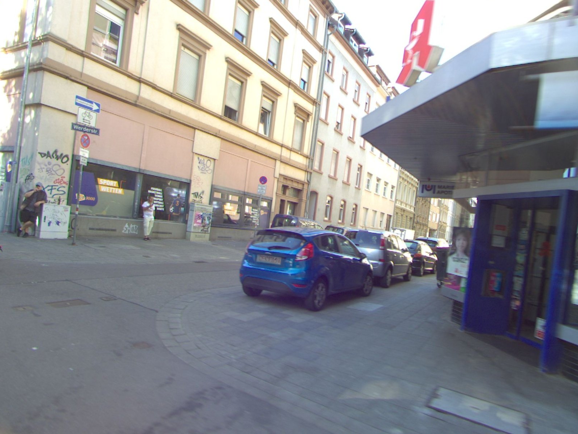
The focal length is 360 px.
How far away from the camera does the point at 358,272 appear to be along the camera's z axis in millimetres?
7871

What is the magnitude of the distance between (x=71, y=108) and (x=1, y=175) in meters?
3.49

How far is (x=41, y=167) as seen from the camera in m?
11.4

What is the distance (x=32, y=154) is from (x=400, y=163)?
11081mm

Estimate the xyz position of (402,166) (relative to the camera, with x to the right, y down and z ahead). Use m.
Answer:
(2.60, -1.11, 8.11)

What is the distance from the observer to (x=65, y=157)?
39.0 ft

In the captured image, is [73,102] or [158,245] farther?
[158,245]

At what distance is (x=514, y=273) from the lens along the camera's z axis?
592 centimetres

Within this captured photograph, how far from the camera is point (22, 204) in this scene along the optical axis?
10879mm

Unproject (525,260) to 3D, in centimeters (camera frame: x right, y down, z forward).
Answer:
(395, 69, 581)

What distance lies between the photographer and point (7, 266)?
7.16 meters

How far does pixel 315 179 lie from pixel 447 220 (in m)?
58.8

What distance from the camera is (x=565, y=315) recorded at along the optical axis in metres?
4.35

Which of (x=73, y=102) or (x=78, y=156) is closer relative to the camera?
(x=73, y=102)

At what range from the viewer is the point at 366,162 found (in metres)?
33.8

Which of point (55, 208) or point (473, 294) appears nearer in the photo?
point (473, 294)

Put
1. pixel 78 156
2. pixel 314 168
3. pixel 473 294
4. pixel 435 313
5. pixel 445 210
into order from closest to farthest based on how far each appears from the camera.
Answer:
1. pixel 473 294
2. pixel 435 313
3. pixel 78 156
4. pixel 314 168
5. pixel 445 210

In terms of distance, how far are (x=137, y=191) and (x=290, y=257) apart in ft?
33.1

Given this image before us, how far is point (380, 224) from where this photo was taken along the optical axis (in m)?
39.4

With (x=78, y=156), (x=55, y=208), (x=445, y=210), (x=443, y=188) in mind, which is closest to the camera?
(x=443, y=188)

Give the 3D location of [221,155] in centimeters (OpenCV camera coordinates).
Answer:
(-329, -291, 1776)

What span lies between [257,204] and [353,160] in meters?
13.5

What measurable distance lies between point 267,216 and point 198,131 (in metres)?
6.87
